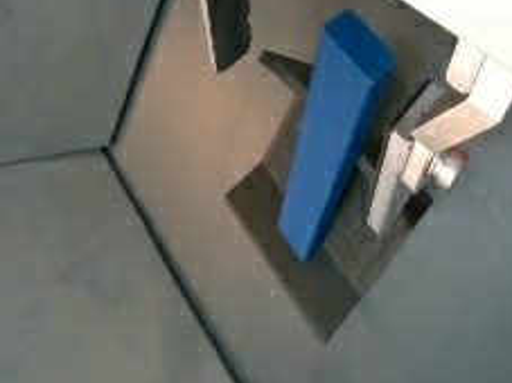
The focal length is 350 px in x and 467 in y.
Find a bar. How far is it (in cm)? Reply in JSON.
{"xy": [334, 136], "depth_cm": 18.4}
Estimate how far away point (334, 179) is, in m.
0.200
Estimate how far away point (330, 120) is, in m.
0.182
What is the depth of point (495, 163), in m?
0.225
